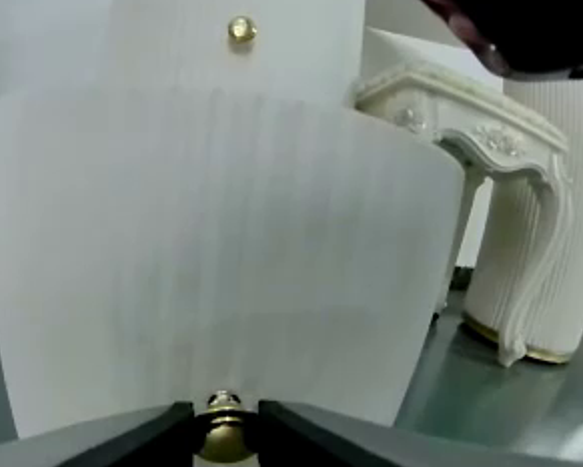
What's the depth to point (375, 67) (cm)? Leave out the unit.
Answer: 83.5
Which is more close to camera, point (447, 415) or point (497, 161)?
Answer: point (447, 415)
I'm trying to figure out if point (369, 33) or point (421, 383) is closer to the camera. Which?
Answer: point (421, 383)
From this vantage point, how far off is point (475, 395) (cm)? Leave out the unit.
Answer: 39.6
